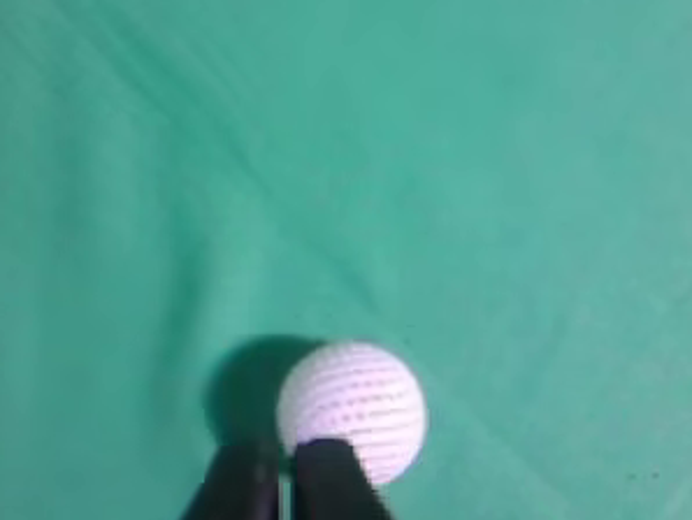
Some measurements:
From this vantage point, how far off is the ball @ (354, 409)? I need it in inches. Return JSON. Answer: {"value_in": 12.0}
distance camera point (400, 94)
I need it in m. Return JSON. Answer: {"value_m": 0.354}
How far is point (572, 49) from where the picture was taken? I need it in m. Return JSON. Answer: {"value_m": 0.354}
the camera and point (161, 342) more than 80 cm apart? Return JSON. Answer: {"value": false}
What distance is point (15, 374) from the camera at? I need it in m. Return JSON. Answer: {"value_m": 0.346}
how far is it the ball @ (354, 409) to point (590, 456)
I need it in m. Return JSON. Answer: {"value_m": 0.081}
